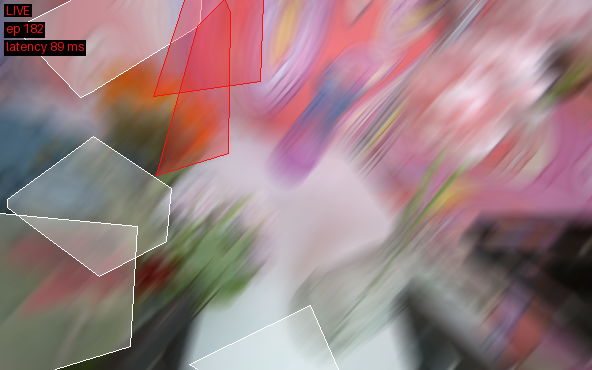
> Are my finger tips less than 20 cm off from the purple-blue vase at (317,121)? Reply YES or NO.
NO
